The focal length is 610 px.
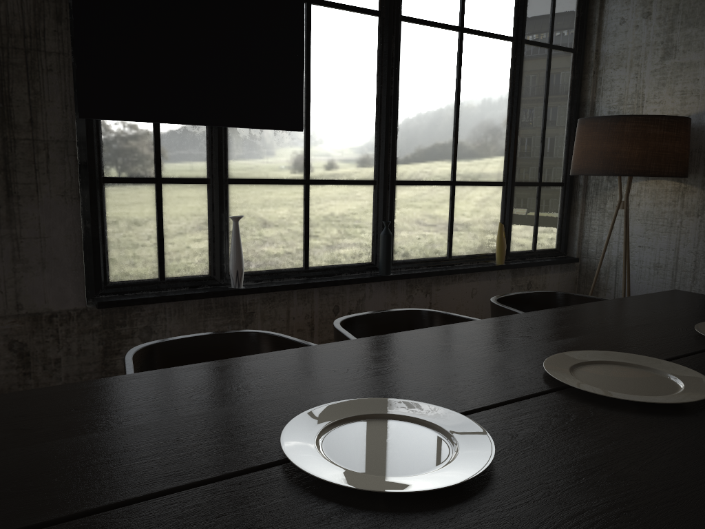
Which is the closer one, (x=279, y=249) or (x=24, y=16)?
(x=24, y=16)

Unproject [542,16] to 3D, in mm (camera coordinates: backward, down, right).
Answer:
(-4560, -1997, 1417)

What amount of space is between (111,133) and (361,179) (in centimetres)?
154

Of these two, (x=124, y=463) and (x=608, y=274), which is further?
(x=608, y=274)

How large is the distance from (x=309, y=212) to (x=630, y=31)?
2882 mm

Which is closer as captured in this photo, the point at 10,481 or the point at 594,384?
the point at 10,481

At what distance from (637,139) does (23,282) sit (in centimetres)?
363

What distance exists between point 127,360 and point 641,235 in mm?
3931

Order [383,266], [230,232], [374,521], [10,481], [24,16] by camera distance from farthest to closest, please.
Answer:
1. [383,266]
2. [230,232]
3. [24,16]
4. [10,481]
5. [374,521]

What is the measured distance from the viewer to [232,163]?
3.45 m

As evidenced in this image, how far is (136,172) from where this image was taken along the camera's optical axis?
317cm

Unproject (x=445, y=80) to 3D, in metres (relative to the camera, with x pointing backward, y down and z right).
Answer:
(-4.17, -1.39, 0.64)

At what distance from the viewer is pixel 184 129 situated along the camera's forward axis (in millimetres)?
3271

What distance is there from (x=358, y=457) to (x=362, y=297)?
99.7 inches

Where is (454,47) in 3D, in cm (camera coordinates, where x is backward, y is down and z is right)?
(-416, -162, 70)

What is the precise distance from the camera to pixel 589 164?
408 cm

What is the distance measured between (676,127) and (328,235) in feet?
7.59

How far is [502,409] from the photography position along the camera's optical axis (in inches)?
69.9

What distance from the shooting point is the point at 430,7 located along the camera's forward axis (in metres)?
4.00

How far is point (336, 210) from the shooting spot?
3869 millimetres

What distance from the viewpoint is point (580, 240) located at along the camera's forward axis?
508 cm

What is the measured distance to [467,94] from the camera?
4292 mm

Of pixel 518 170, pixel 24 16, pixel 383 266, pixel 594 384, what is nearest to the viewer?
pixel 594 384
